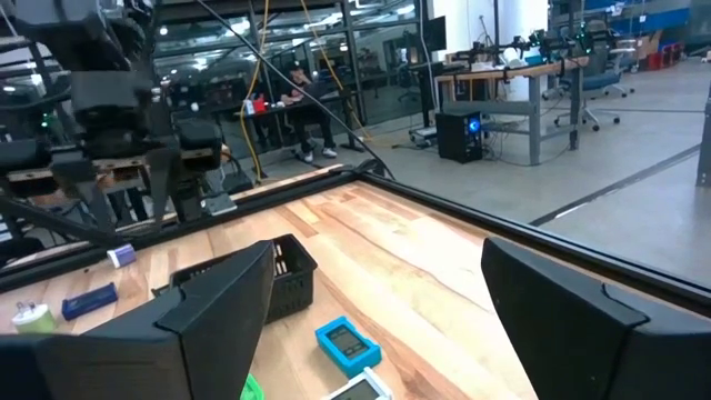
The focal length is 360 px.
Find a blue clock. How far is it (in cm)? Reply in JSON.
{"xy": [351, 350], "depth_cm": 32.5}
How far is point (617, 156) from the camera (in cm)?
307.7
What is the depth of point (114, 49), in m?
0.331
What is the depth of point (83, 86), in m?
0.285
